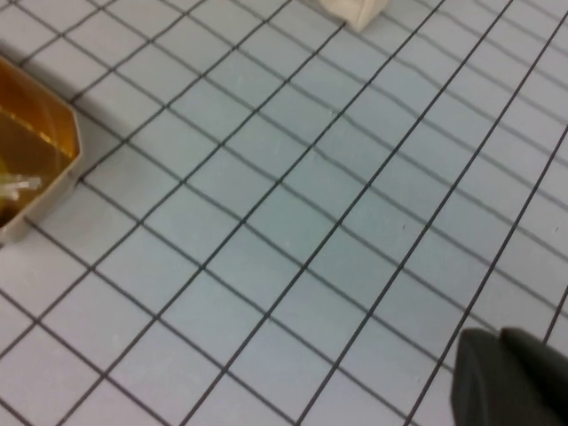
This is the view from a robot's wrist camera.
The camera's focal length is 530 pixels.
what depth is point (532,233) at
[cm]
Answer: 38.0 cm
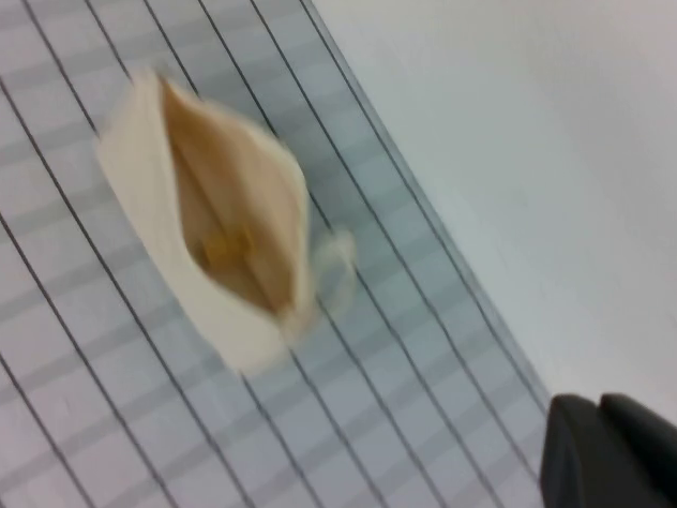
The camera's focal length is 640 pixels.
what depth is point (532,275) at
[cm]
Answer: 49.6 cm
